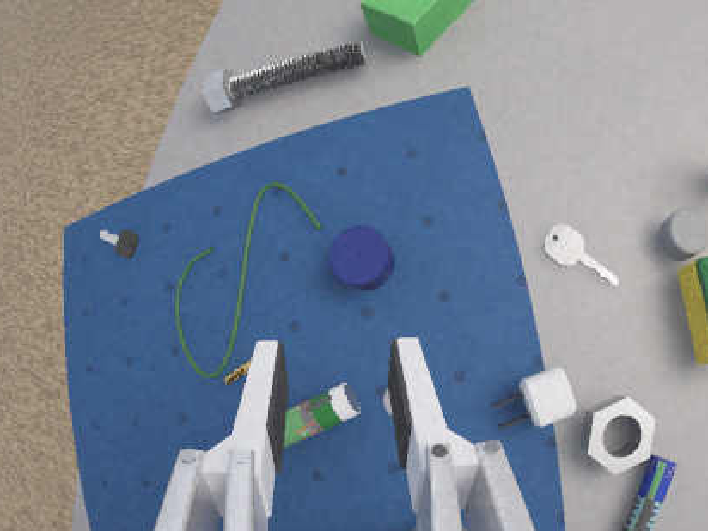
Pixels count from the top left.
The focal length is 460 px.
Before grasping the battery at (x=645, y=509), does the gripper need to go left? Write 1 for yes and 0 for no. 0
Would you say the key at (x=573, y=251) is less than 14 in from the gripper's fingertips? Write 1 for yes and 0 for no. 1
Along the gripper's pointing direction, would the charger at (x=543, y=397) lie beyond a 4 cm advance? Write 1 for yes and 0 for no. 0
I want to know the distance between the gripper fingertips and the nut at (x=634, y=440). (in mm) About 183 mm.
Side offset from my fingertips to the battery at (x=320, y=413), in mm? I'd say 10 mm left.
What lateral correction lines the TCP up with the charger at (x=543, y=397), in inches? It's 4.3 in right.
